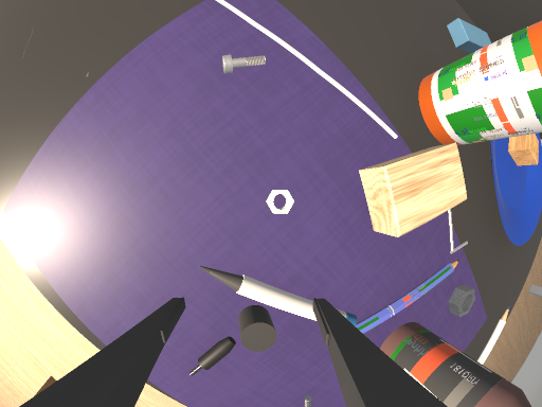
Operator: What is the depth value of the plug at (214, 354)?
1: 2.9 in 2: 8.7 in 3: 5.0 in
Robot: 3
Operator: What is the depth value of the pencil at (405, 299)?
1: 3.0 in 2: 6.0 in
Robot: 2
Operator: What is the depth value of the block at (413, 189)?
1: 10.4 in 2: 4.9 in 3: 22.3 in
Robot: 2
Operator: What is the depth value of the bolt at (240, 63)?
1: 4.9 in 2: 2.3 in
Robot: 1
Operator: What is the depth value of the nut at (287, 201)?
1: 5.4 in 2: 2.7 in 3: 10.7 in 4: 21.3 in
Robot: 1
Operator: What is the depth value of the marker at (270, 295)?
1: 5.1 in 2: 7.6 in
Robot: 1
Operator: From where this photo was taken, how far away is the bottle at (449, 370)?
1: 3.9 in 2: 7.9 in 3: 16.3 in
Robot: 1
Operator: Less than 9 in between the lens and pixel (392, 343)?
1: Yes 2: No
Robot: 1
